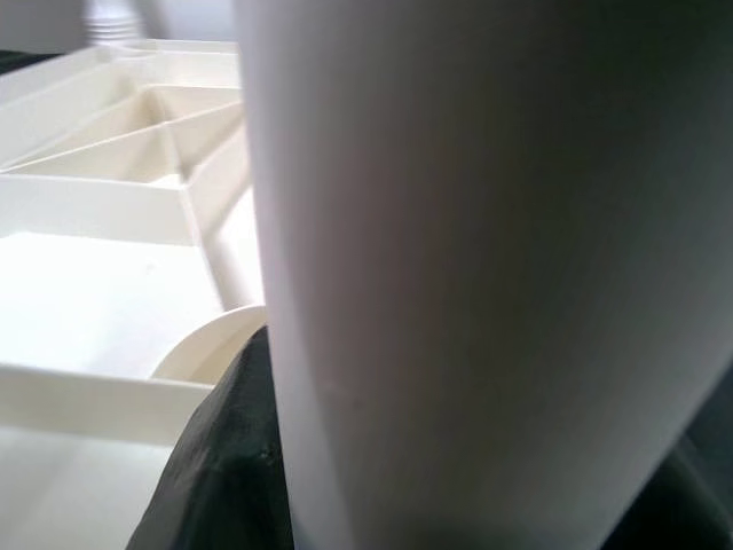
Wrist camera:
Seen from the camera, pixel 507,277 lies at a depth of 4.7cm.
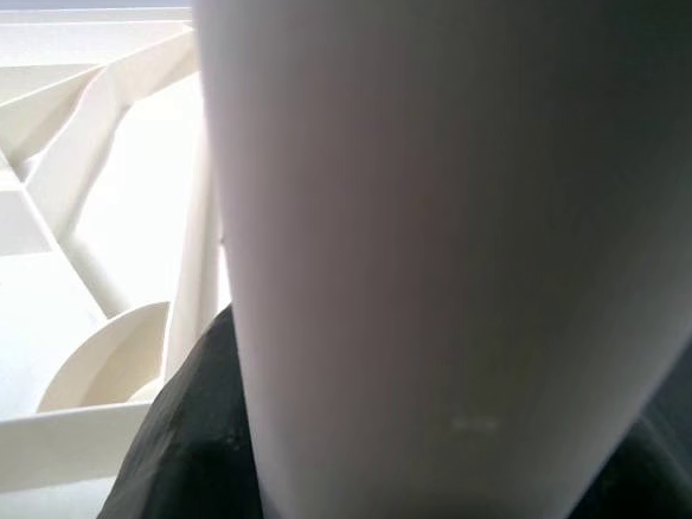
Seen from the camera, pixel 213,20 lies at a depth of 4.6cm.
